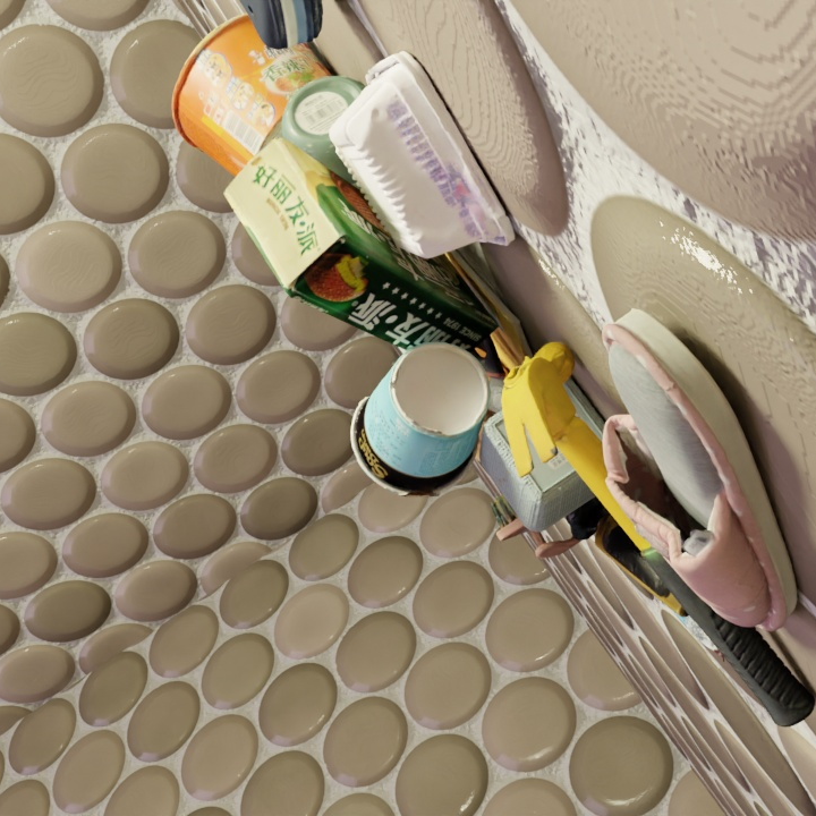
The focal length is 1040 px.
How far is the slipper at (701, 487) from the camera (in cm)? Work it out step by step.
Edges: (628, 310), (746, 627)
Actual size parallel to the image plane ~ 18.0 cm
Apparent size = sqrt((746 - 628)**2 + (627 - 310)**2) = 338 px
Depth = focal length * actual size / apparent size = 1040 * 18.0 / 338 = 55.4 cm
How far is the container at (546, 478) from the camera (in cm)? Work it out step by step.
Edges: (496, 491), (603, 420)
Actual size parallel to the image plane ~ 10.2 cm
Apparent size = sqrt((603 - 496)**2 + (491 - 420)**2) = 128 px
Depth = focal length * actual size / apparent size = 1040 * 10.2 / 128 = 82.9 cm
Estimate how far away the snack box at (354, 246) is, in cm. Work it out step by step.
Edges: (243, 166), (474, 348)
Actual size parallel to the image plane ~ 23.1 cm
Apparent size = sqrt((474 - 243)**2 + (348 - 166)**2) = 294 px
Depth = focal length * actual size / apparent size = 1040 * 23.1 / 294 = 81.7 cm
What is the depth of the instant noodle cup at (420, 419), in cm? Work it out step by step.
Edges: (422, 344), (422, 495)
Actual size parallel to the image plane ~ 12.1 cm
Apparent size = 495 - 344 = 151 px
Depth = focal length * actual size / apparent size = 1040 * 12.1 / 151 = 83.3 cm
